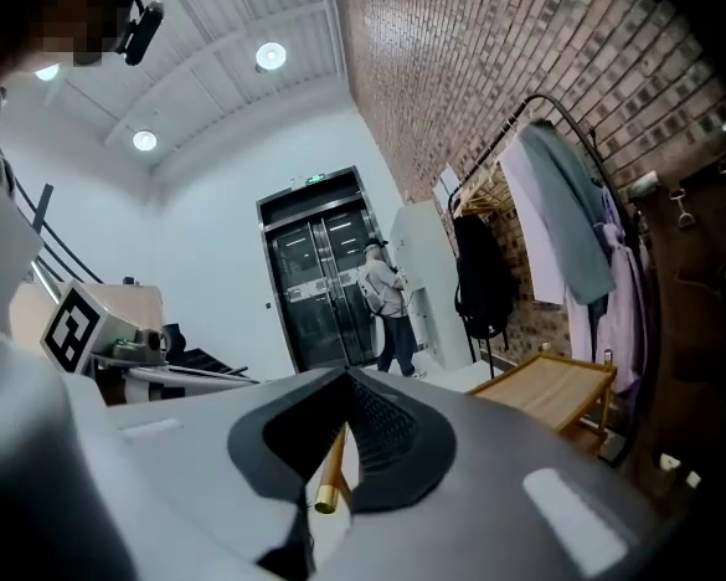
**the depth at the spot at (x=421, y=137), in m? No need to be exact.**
1.52 m.

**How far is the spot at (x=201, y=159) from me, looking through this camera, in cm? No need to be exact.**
I'd estimate 275 cm.

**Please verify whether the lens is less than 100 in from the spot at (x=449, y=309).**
yes

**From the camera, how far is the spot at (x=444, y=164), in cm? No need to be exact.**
Depth: 140 cm.

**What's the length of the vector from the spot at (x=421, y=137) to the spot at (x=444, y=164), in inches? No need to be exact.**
Estimated: 18 in.

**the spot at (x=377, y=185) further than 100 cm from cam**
yes

